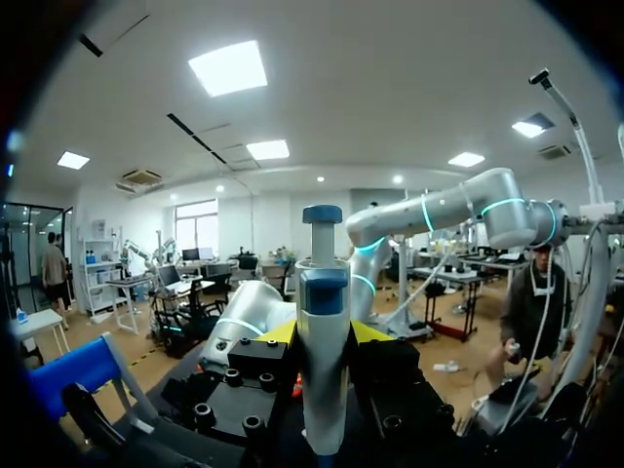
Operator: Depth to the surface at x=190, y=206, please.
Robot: Approximately 5262 mm.
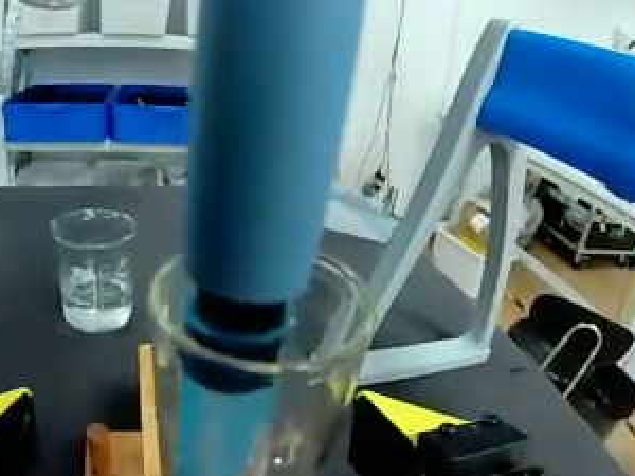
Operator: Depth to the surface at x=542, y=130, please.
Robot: Approximately 216 mm.
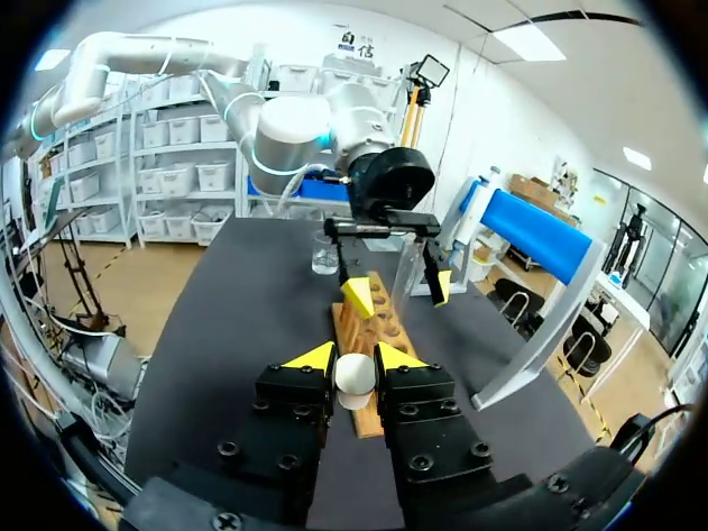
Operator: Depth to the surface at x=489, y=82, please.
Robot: Approximately 1925 mm.
